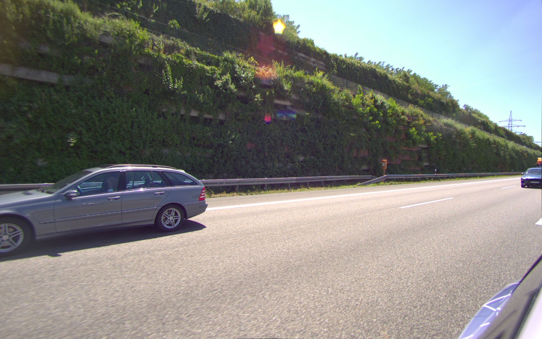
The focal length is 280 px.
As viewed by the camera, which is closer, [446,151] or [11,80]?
[11,80]

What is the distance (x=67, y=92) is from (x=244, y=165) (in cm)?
982

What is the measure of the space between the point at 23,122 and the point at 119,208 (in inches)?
359

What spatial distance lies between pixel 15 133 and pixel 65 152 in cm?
191

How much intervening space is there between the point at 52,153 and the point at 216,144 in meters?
7.78

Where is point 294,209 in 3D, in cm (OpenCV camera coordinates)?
(90, 141, 944)

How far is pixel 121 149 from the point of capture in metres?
13.3

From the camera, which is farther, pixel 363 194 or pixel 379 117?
pixel 379 117

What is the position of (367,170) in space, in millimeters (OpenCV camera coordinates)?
(10413, 398, 28999)

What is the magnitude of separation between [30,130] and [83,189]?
346 inches

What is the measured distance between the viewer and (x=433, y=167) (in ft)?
130

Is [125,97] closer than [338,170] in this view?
Yes

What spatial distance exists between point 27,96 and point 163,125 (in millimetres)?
5605

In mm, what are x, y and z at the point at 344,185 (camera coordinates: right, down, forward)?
(5770, 1394, 21054)

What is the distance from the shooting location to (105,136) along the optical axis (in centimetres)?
1331

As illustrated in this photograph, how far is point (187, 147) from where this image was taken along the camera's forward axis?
52.9ft

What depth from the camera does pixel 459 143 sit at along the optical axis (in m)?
48.4

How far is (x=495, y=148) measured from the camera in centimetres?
6642

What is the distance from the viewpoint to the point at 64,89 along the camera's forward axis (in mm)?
12651

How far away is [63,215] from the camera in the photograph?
497cm

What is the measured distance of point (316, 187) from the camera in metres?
19.0

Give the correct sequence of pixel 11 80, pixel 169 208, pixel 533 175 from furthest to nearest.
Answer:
pixel 533 175 → pixel 11 80 → pixel 169 208

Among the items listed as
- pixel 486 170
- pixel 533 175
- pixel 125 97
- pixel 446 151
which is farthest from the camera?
pixel 486 170
